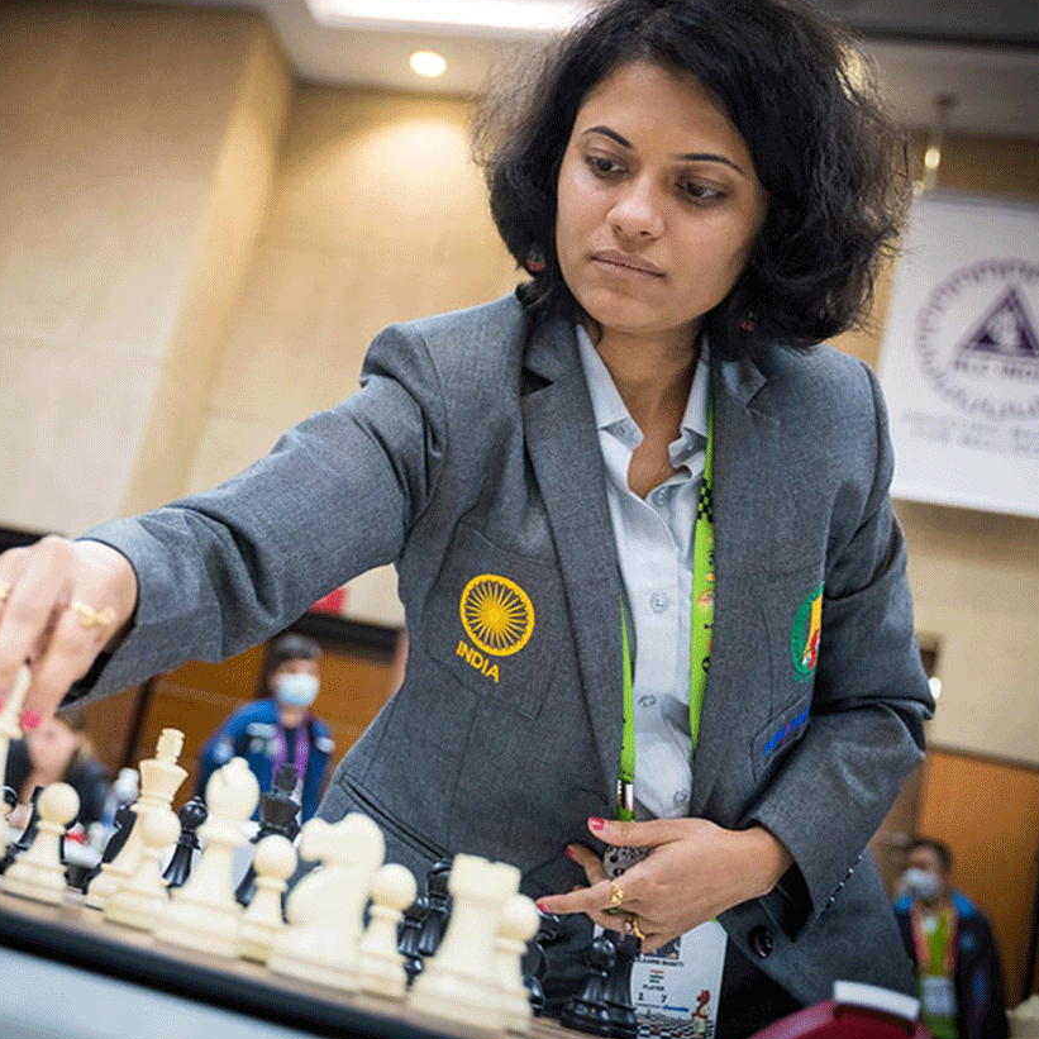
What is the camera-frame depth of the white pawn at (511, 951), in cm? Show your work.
Edges: (521, 894), (510, 1031)
Physical span parallel to the image plane ≈ 7.0 cm
Span in the image = √((521 - 510)² + (1031 - 894)²) = 137 px
Focal length ≈ 1360 px
Distance from the camera = focal length · physical span / span in the image = 1360 · 7.0 / 137 = 69.5 cm
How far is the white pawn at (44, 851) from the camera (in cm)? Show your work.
Edges: (55, 782), (35, 900)
Physical span parallel to the image plane ≈ 7.2 cm
Span in the image = √((55 - 35)² + (900 - 782)²) = 120 px
Distance from the camera = focal length · physical span / span in the image = 1360 · 7.2 / 120 = 81.6 cm
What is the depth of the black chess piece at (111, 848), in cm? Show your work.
Edges: (126, 804), (95, 877)
Physical span parallel to the image plane ≈ 6.9 cm
Span in the image = √((126 - 95)² + (877 - 804)²) = 79 px
Distance from the camera = focal length · physical span / span in the image = 1360 · 6.9 / 79 = 118.8 cm
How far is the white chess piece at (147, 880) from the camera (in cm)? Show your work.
Edges: (173, 812), (126, 925)
Physical span parallel to the image plane ≈ 6.9 cm
Span in the image = √((173 - 126)² + (925 - 812)²) = 122 px
Distance from the camera = focal length · physical span / span in the image = 1360 · 6.9 / 122 = 76.9 cm
